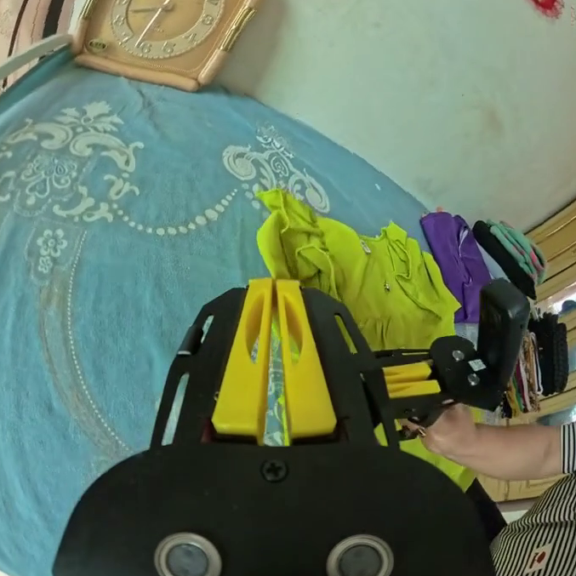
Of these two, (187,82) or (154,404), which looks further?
(187,82)

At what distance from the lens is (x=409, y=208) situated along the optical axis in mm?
763

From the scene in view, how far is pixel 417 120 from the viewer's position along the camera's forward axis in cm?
59.7

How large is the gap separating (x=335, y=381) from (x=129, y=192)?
12.44 inches

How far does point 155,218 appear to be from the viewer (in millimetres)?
257

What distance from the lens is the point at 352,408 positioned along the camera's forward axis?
0.216 ft

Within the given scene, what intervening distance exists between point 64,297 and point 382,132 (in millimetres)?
872

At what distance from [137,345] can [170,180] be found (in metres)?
0.226

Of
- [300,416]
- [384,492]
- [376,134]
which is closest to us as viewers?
[384,492]

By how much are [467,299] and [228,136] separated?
2.497 feet

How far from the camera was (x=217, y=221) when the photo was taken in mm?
307

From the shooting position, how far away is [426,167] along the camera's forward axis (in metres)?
0.768

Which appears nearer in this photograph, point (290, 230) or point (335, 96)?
point (290, 230)

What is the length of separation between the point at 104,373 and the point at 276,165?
1.448 feet

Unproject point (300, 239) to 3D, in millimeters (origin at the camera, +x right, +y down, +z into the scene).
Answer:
(17, -63, 308)

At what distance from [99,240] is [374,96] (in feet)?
2.470

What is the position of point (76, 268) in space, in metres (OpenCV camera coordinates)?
(-0.215, -0.021, 0.185)

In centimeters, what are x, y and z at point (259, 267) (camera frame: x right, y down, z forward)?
(-3.7, -2.7, 31.4)

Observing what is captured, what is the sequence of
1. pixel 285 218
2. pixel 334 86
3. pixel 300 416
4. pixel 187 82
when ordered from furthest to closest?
1. pixel 334 86
2. pixel 187 82
3. pixel 285 218
4. pixel 300 416

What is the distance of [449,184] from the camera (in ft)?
2.763

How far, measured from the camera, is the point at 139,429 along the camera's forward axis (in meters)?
0.166

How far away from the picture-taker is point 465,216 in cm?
102.4

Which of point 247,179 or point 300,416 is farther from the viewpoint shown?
point 247,179
